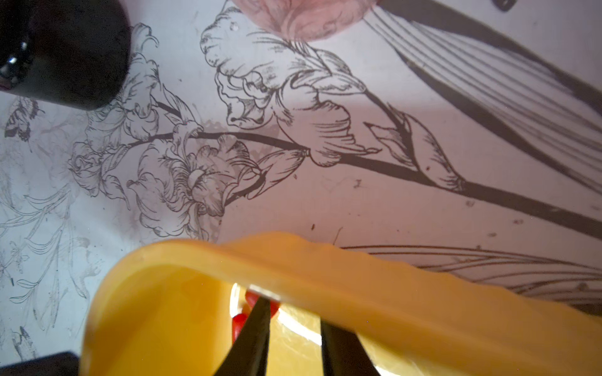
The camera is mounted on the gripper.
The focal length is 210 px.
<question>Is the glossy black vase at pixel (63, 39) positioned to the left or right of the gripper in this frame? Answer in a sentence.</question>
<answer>Relative to my fingers, the glossy black vase at pixel (63, 39) is on my left.</answer>
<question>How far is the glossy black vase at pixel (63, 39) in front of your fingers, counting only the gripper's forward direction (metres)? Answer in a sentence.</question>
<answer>Measured along the approach axis, the fingertips are short of the glossy black vase at pixel (63, 39) by 0.091 metres.</answer>
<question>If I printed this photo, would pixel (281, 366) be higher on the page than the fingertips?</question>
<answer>No.</answer>
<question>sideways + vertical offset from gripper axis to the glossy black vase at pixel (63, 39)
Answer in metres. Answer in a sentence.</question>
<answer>To line the gripper up with the glossy black vase at pixel (63, 39) in its own frame, it should move 0.146 metres to the left and 0.104 metres up.</answer>
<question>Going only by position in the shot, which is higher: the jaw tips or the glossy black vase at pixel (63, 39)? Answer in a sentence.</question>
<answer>In the shot, the glossy black vase at pixel (63, 39) appears higher than the jaw tips.</answer>
